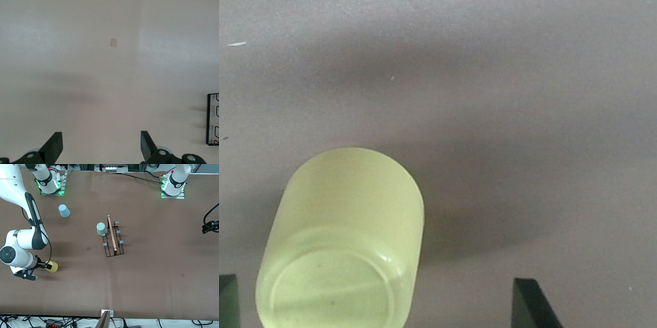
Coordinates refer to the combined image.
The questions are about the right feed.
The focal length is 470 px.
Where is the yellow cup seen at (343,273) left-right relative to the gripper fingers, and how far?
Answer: 0.013 meters to the left, more or less.
